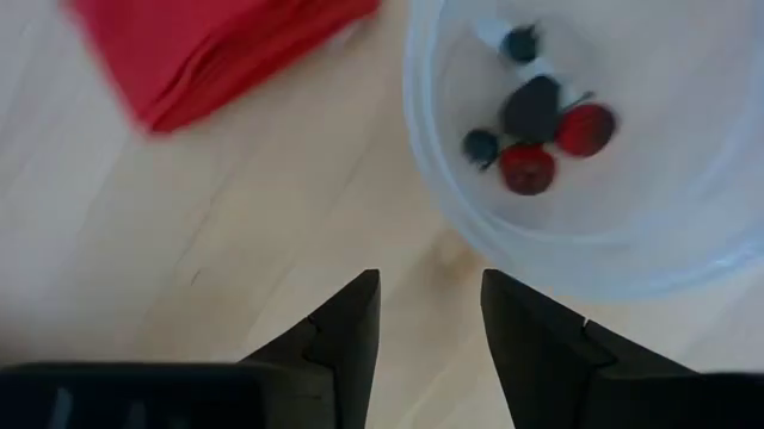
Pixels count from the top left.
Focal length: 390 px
Side of the gripper the red cherry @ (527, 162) is on (as seen in the image): right
The displacement taking the tiny dark berry @ (481, 141) to the red cherry @ (527, 162), expressed in the camera's left/right, up/down and forward/back, is 0.018 m to the right, 0.010 m down and 0.006 m back.
